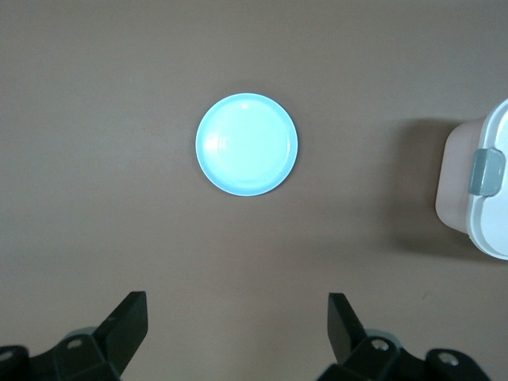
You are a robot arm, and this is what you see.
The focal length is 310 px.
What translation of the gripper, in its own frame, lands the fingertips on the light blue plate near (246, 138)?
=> 9 mm to the left, 129 mm up, 421 mm forward
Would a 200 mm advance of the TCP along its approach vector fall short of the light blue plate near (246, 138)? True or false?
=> True
